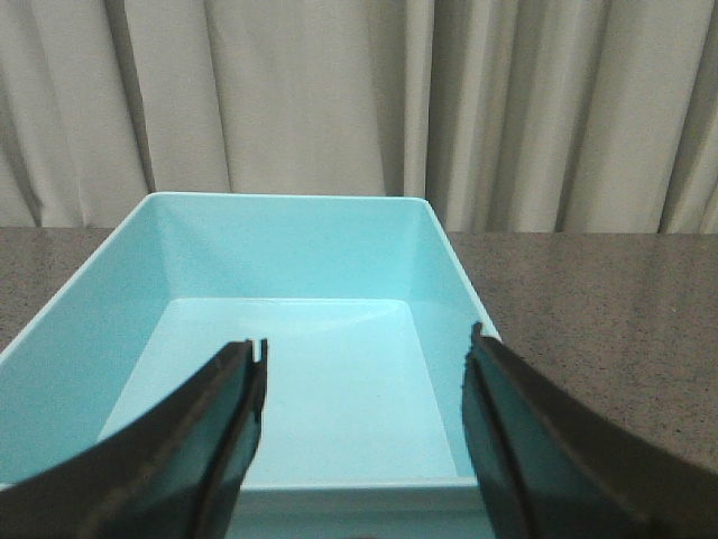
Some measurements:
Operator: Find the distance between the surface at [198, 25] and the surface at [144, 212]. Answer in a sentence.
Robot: A straight line from the surface at [198, 25] to the surface at [144, 212] would be 23.7 cm long.
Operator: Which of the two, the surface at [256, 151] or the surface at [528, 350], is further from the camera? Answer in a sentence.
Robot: Out of the surface at [256, 151] and the surface at [528, 350], the one further from the camera is the surface at [256, 151].
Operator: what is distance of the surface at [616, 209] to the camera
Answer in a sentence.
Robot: The range from the camera to the surface at [616, 209] is 70.8 cm.
